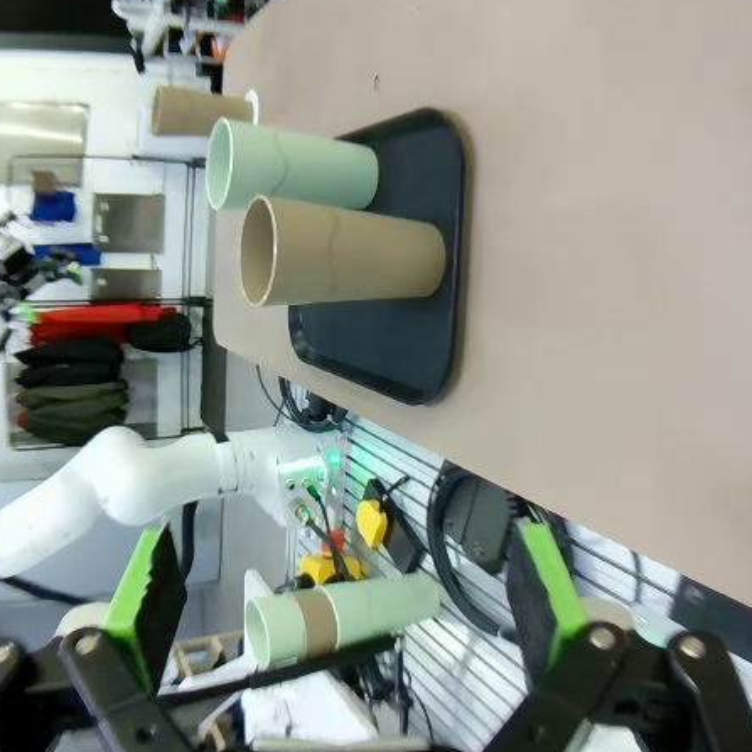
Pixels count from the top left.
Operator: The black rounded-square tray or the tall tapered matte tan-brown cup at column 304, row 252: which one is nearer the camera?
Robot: tall tapered matte tan-brown cup
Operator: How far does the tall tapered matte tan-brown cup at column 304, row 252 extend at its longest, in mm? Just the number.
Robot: 170
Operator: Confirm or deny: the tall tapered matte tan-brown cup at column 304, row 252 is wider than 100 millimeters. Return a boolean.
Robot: False
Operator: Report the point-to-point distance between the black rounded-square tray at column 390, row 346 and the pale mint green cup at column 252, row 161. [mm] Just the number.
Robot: 218
